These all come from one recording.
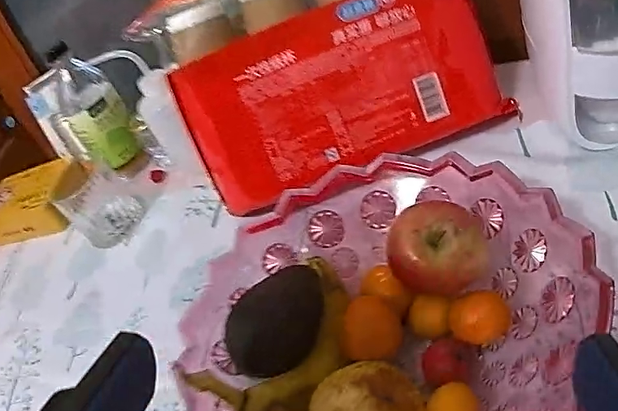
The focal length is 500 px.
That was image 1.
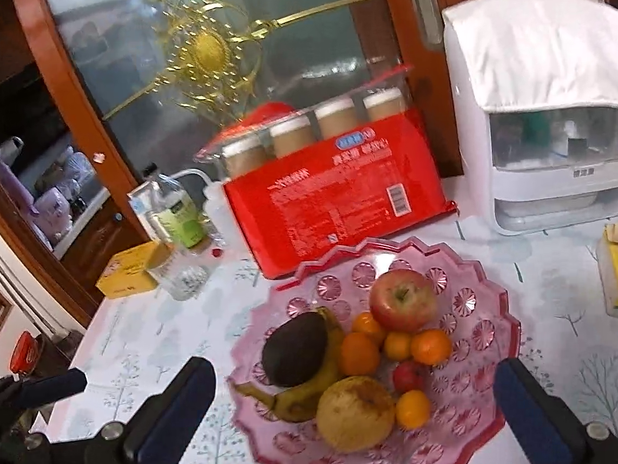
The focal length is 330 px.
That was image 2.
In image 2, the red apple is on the right.
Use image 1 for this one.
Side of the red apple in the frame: right.
